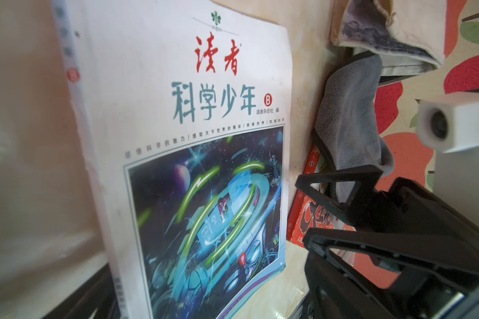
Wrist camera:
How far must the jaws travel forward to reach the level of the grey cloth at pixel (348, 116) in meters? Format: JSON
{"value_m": 0.203}
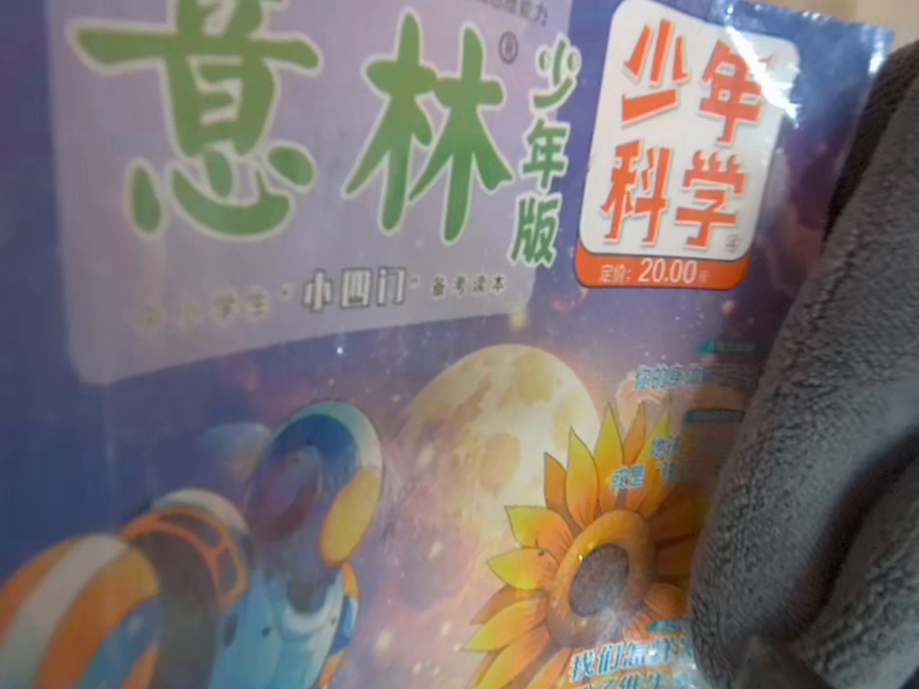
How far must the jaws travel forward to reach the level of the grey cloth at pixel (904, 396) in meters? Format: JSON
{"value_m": 0.037}
